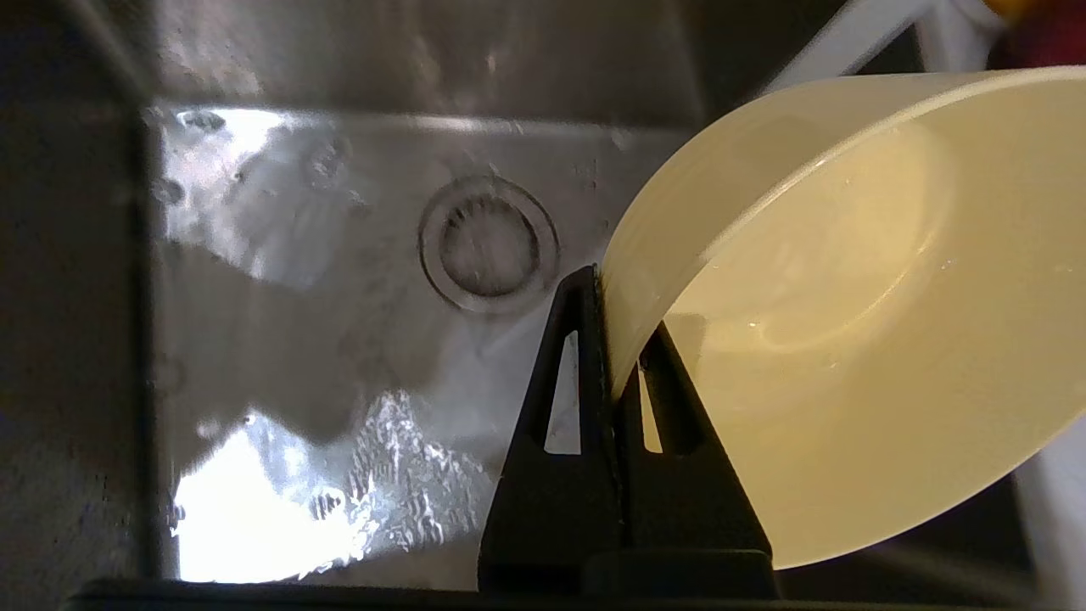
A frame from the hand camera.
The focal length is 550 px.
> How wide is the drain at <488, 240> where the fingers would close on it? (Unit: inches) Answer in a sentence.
A grasp on the drain at <488, 240> requires a jaw opening of about 4.6 inches.
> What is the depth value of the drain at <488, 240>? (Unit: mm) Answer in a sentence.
The estimated depth of the drain at <488, 240> from the camera is 455 millimeters.
